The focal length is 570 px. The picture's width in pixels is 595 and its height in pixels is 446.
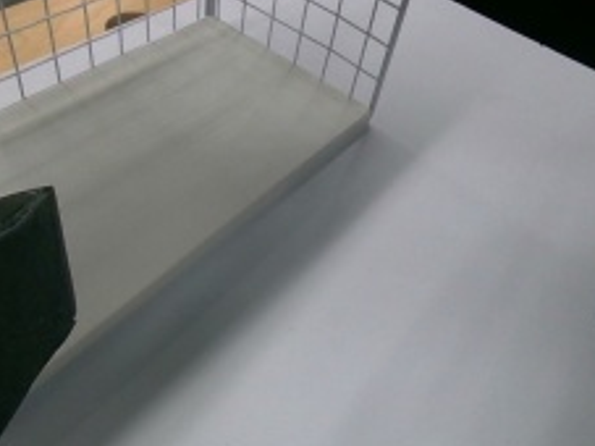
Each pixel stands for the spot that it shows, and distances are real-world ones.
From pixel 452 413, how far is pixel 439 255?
0.097 m

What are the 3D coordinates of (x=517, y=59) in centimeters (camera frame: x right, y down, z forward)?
(19.3, -14.4, 49.8)

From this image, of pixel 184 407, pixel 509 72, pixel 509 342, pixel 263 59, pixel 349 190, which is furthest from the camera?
pixel 509 72

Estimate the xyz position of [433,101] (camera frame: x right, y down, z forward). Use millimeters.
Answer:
(105, -93, 436)

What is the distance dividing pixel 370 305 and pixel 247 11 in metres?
0.292

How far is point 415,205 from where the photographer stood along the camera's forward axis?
35.9cm

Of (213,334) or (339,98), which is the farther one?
(339,98)

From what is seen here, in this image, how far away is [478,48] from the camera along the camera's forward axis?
19.67 inches

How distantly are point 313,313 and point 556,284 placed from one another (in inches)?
5.93

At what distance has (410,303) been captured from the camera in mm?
309

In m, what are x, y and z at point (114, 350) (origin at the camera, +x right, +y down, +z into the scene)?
(-0.085, 0.059, 0.263)

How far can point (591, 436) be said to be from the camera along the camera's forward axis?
27.3cm

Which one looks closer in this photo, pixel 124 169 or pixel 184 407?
pixel 184 407

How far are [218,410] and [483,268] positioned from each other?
0.572 ft

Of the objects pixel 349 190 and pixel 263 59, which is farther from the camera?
pixel 263 59

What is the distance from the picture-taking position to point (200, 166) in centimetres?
32.9

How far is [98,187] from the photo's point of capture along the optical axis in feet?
1.006

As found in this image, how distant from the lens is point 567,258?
349mm

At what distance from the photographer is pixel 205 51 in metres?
0.405

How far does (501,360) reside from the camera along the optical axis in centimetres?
29.4

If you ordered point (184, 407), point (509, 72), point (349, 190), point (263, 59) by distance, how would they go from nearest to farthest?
point (184, 407) < point (349, 190) < point (263, 59) < point (509, 72)

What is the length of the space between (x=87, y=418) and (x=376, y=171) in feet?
0.742

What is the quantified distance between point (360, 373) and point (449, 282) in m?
0.083
